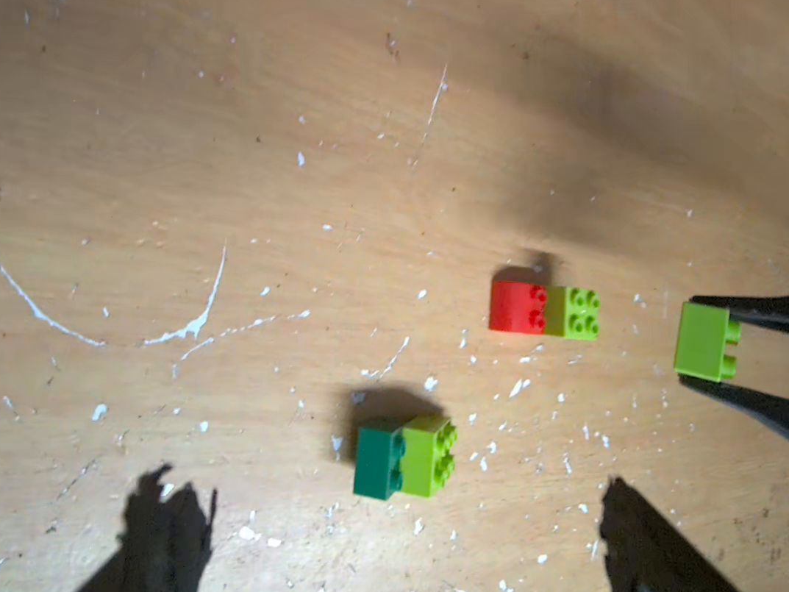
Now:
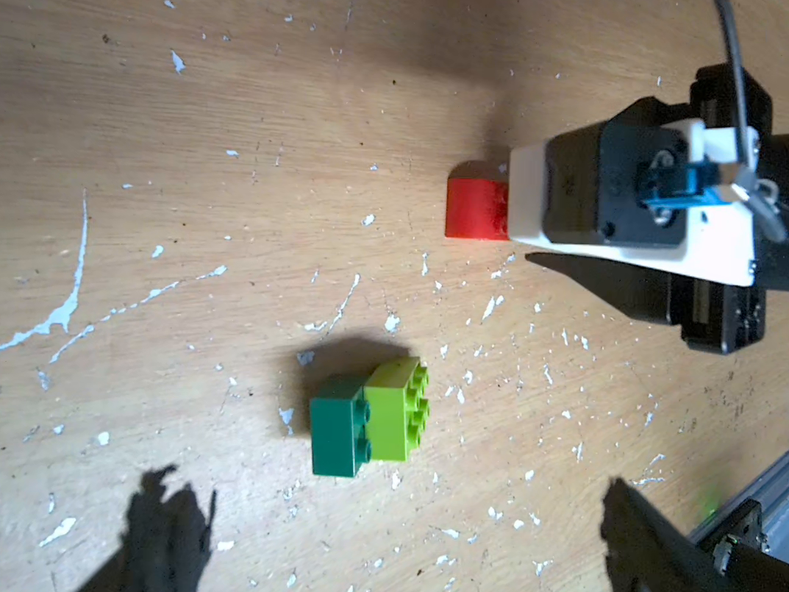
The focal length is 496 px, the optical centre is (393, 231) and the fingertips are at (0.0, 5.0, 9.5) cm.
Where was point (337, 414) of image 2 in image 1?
[379, 443]
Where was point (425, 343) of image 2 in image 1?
[457, 407]
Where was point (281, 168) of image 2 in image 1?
[360, 243]
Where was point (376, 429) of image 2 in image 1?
[409, 464]
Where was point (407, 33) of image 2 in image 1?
[468, 153]
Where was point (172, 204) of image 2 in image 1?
[280, 258]
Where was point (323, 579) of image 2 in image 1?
out of view
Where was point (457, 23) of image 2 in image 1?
[508, 150]
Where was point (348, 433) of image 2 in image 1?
[386, 462]
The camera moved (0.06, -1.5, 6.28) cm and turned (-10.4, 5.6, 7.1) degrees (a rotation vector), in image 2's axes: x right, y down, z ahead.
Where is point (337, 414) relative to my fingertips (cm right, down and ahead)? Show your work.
Match in image 1: (379, 443)
Lens distortion: small
Corrected for the turn = (379, 443) rotated by (10.4, -5.6, -7.1) degrees = (352, 347)
Shift in y = 347 - 414 = -67 px
Pixels from centre = 347 - 231 = 116 px
Depth = (focal length * move down - pixels from centre * move ahead) / shift = (496 * (-1.5) - 116 * 6.28) / (-67) = (-744 - 728.48) / (-67) = -1472.48 / (-67) = 22.0 cm
Right of the camera ≈ -2.5 cm
Down from the camera ≈ 7.6 cm
From the fingertips = (right, down, depth) - fingertips = (-2.5, 7.6, 22.0) - (0.0, 5.0, 9.5) = (-2.5, 2.6, 12.5) cm
Between the fingers? no
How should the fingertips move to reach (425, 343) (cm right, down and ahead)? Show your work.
Match in image 1: (457, 407)
Lens distortion: small, but non-square pixels can throw off triangulation
Depth by eye ≈ 27.9 cm
Right of the camera ≈ 1.8 cm
Down from the camera ≈ 5.9 cm
From the fingertips = (right, down, depth) - fingertips = (1.8, 5.9, 27.9) - (0.0, 5.0, 9.5) = (1.8, 0.9, 18.4) cm
Between the fingers? no
